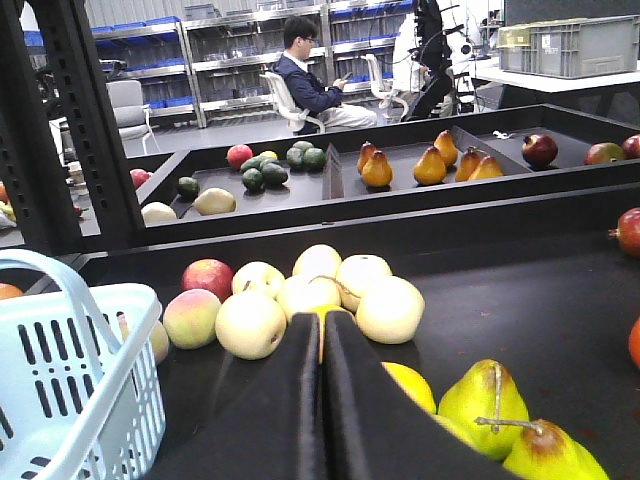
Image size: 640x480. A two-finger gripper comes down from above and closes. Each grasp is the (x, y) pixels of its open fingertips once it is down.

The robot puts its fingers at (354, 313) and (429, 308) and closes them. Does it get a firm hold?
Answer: Yes

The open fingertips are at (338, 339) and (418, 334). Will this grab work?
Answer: No

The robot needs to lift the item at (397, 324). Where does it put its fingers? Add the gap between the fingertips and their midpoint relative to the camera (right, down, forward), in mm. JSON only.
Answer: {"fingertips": [[354, 312], [429, 307]], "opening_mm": 90, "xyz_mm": [90, 103, 602]}

